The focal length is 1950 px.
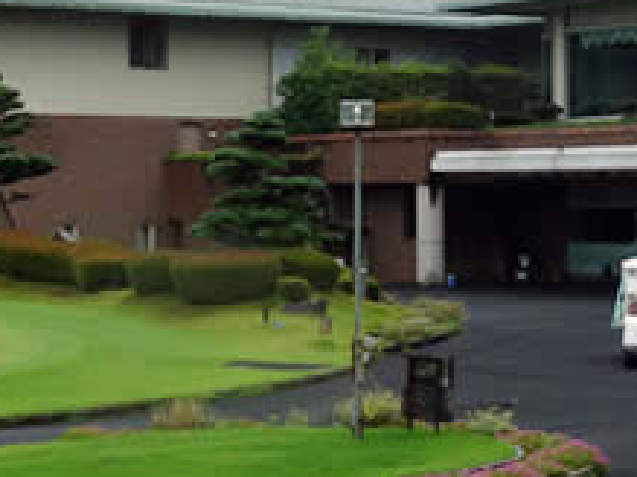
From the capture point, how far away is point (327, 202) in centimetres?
6289

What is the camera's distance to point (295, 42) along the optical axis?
218ft

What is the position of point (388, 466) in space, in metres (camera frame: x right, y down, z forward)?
(0.85, 2.81, 24.19)

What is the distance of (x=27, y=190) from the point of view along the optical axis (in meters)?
59.7

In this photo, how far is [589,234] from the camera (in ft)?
209

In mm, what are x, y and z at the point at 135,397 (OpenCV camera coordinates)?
(-3081, 2659, 32821)

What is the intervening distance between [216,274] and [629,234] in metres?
20.4

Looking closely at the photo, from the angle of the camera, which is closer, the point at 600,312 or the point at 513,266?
the point at 600,312

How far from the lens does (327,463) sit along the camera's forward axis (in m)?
24.4

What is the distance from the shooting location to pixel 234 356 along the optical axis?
3982 cm

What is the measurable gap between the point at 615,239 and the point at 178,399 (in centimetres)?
3316

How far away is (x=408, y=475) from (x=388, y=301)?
2701 centimetres

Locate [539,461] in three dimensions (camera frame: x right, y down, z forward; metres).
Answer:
(2.66, 2.68, 23.70)

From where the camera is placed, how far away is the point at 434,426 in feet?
90.1

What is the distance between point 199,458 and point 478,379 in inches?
441

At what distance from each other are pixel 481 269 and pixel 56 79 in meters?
14.9

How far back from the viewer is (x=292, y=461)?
2452 cm

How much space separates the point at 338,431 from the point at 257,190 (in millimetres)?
25613

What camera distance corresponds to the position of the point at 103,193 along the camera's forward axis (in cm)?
6173
